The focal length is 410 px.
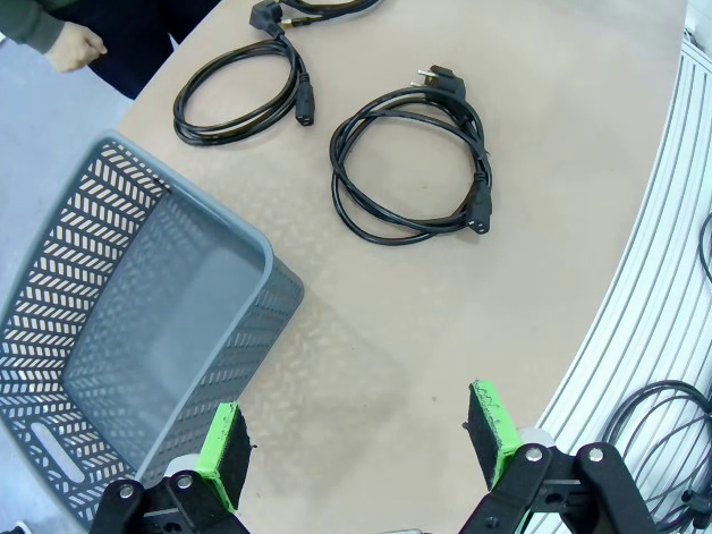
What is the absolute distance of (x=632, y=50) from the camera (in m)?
0.386

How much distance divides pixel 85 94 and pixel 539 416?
2158mm

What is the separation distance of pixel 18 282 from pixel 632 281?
716mm

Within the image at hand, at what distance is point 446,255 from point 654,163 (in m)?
0.269

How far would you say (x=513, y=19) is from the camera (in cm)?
41.2

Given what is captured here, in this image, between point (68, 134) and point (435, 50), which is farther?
point (68, 134)

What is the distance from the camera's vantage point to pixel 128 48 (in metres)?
0.634

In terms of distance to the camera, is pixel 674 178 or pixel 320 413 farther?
pixel 674 178

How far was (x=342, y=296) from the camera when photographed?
1.237 feet

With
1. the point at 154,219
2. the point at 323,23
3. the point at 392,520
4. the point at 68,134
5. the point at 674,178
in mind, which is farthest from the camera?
the point at 68,134

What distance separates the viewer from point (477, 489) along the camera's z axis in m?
0.329

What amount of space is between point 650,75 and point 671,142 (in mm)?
183

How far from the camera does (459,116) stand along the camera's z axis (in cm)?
38.3

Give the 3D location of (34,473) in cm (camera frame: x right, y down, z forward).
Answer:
(-29.3, 18.6, 25.4)

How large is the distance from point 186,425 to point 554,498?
26.6 centimetres

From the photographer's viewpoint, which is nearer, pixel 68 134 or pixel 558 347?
pixel 558 347

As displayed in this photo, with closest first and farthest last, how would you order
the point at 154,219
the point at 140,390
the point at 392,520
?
1. the point at 392,520
2. the point at 140,390
3. the point at 154,219

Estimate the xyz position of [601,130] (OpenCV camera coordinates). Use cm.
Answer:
(26.6, -14.9, 37.4)

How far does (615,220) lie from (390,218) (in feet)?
0.756

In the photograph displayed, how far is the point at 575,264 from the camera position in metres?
0.355

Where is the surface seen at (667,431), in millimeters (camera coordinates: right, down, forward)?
(443, 231, 429)

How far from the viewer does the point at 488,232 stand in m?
0.371

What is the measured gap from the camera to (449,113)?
1.286 feet
